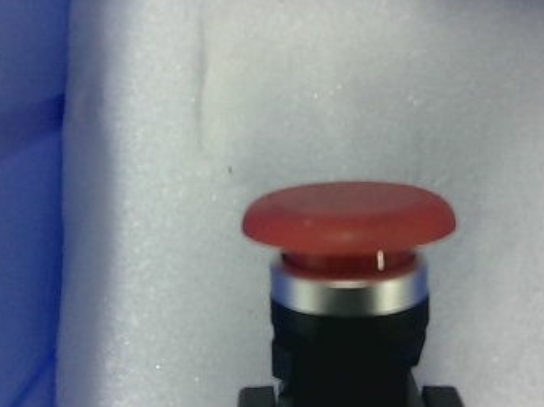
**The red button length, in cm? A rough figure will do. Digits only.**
4

